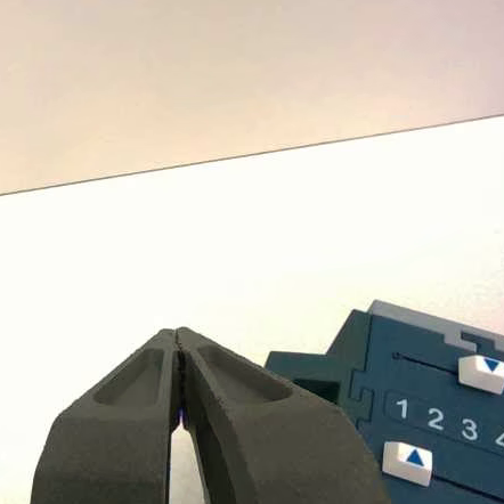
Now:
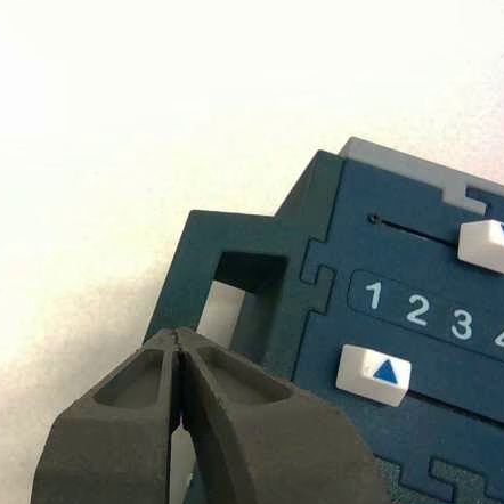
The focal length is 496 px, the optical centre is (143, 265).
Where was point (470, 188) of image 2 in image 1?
[463, 333]
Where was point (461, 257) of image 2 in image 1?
[461, 381]
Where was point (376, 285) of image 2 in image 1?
[404, 401]
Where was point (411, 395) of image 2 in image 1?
[437, 479]
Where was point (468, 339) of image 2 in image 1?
[475, 439]
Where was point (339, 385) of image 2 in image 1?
[384, 470]
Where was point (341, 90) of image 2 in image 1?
[366, 258]
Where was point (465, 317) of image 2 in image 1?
[471, 424]
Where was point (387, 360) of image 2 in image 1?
[414, 450]
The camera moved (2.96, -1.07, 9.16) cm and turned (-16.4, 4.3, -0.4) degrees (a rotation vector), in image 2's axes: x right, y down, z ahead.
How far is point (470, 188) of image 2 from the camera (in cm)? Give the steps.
Match in image 1: (463, 333)
Lens distortion: small
Without the rotation = (463, 333) rotated by (16.4, -4.3, 0.4) degrees = (413, 192)
Disparity in x = 413 - 470 = -57 px
Pixels from centre = 413 - 143 = 270 px
Depth = (focal length × move right - pixels from centre × move ahead) / disparity = (496 × 2.96 - 270 × 9.16) / (-57) = (1468.16 - 2473.2) / (-57) = -1005.04 / (-57) = 17.6 cm
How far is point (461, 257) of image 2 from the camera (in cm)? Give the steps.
Match in image 1: (461, 381)
Lens distortion: small
Without the rotation = (461, 381) rotated by (16.4, -4.3, 0.4) degrees = (404, 237)
Disparity in x = 404 - 461 = -57 px
Pixels from centre = 404 - 143 = 261 px
Depth = (focal length × move right - pixels from centre × move ahead) / disparity = (496 × 2.96 - 261 × 9.16) / (-57) = (1468.16 - 2390.76) / (-57) = -922.6 / (-57) = 16.2 cm
